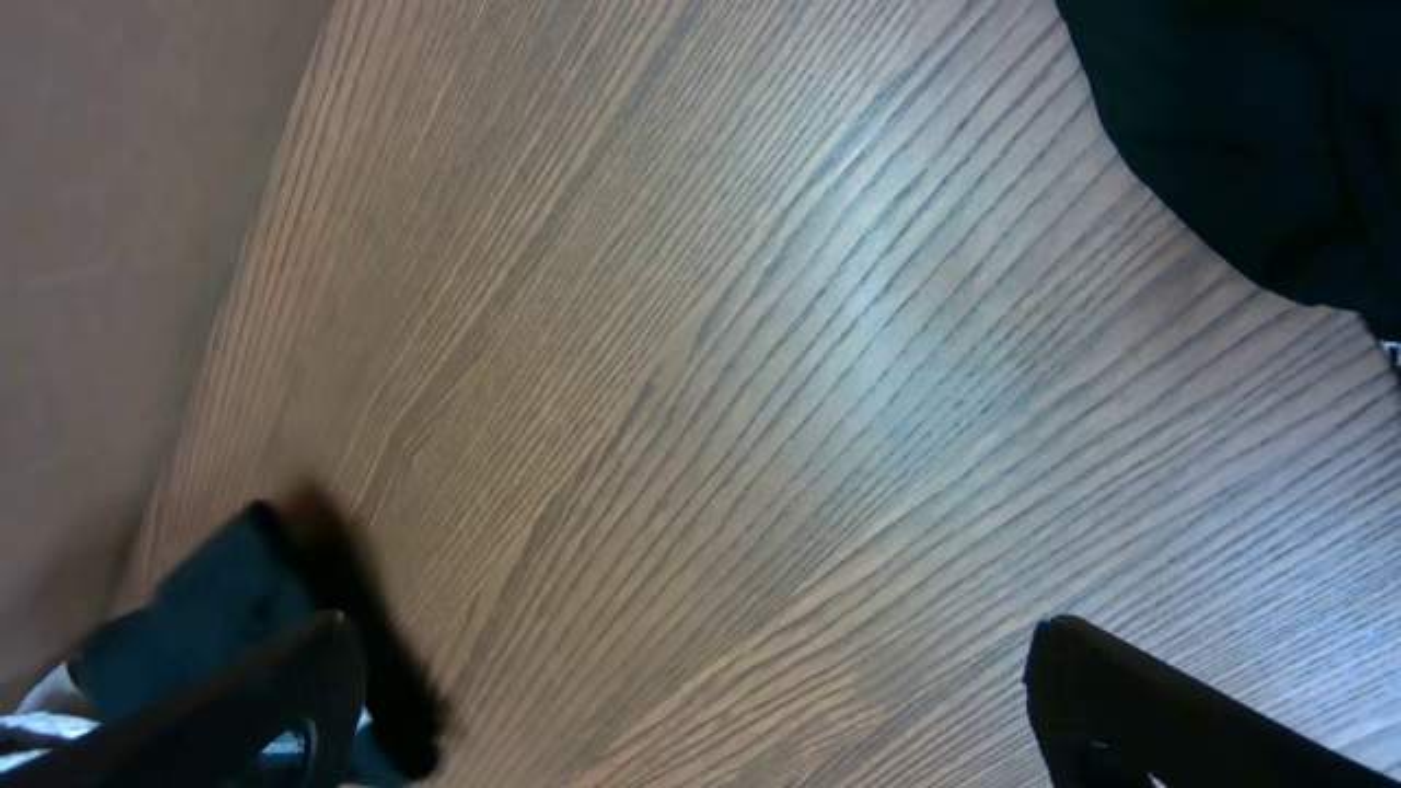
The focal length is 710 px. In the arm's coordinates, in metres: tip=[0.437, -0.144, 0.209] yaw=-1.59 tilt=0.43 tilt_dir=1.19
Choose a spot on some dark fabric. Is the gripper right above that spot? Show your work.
Dark fabric: at (1248, 88)
Going straight down, the gripper lands at: (906, 342)
Gap right in the image ~ 0.096 m
Gap up in the image ~ 0.090 m
Image right, in the arm's axes = (cos(yaw), sin(yaw)) = (cos(-1.59), sin(-1.59)) = (-0.019, -1.000)
Image up, in the arm's axes = (-sin(yaw), cos(yaw)) = (1.000, -0.019)
Move = gap right * image right + gap up * image up = 0.096 * (-0.019, -1.000) + 0.090 * (1.000, -0.019) = (0.088, -0.098) m
New position = tip + move = (0.437, -0.144) + (0.088, -0.098) = (0.525, -0.242) m
Distance to move = sqrt(0.088**2 + (-0.098)**2) = 0.132 m
Lined up (within 0.02 m)? 0.132 >= 0.02, so no
